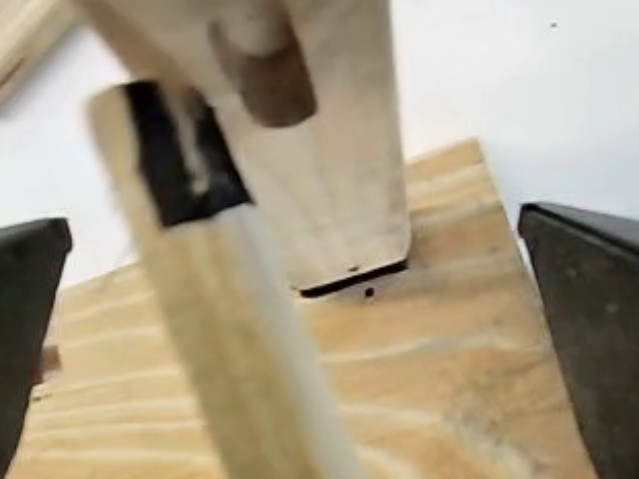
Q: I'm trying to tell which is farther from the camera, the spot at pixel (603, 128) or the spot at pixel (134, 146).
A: the spot at pixel (603, 128)
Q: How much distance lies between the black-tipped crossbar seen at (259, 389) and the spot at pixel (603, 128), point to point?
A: around 17.5 centimeters
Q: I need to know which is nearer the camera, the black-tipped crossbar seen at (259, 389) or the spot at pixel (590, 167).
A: the black-tipped crossbar seen at (259, 389)
